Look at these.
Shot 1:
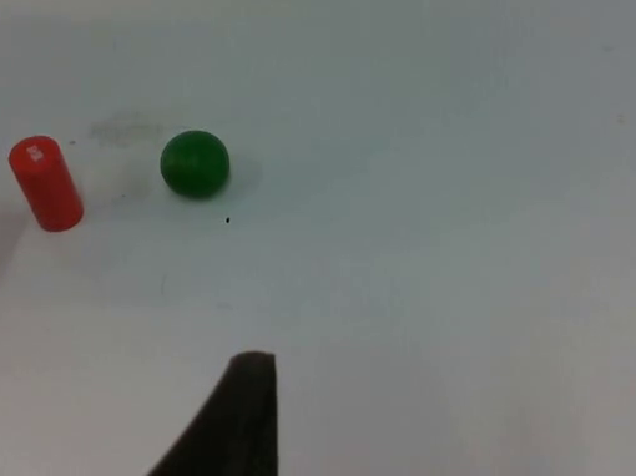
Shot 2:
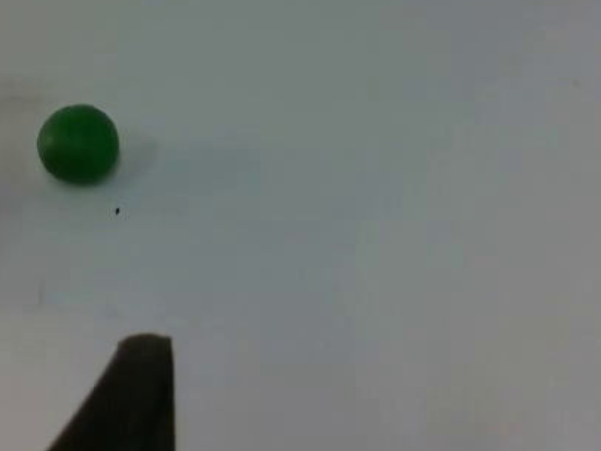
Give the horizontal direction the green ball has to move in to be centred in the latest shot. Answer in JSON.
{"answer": "right"}
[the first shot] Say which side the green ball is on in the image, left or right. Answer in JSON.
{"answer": "left"}
